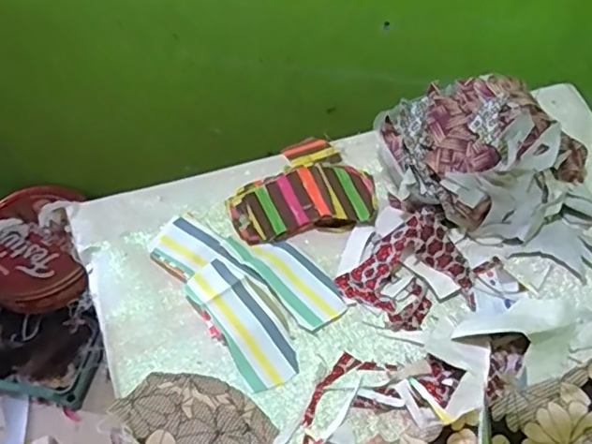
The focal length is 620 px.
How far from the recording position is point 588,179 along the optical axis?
0.69 m

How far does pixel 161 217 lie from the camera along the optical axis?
63.8cm

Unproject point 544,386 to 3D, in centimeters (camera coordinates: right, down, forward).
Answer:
(21.8, 14.4, 53.9)

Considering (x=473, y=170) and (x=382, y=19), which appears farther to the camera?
(x=382, y=19)

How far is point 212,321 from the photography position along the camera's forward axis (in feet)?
1.90

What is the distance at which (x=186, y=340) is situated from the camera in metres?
0.57

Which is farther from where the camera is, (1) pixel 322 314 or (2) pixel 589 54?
(2) pixel 589 54

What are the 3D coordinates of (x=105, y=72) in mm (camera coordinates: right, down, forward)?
(-338, -265, 1091)

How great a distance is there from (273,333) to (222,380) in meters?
0.06

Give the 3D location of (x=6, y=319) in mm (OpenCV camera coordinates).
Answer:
(-604, 204, 1284)

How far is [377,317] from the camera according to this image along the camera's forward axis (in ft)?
1.92

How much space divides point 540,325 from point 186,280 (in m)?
0.33

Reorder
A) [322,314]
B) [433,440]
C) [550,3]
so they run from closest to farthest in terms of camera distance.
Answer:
1. [433,440]
2. [322,314]
3. [550,3]

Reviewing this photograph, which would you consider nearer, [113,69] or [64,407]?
[113,69]

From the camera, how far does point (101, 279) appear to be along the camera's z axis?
24.00 inches

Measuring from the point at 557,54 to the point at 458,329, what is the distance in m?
0.50

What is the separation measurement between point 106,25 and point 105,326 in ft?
1.98

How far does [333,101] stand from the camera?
101.0 centimetres

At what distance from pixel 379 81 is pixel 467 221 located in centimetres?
39.3

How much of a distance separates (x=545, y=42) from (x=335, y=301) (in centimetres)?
50.9

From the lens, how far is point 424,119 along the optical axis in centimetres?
63.1

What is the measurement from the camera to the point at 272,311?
581 mm

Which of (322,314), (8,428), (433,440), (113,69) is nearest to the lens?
(433,440)
